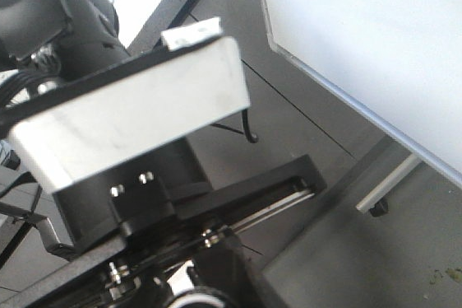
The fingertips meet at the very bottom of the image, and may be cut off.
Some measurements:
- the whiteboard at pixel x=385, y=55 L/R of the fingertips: Right.
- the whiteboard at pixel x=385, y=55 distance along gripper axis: 348 mm.
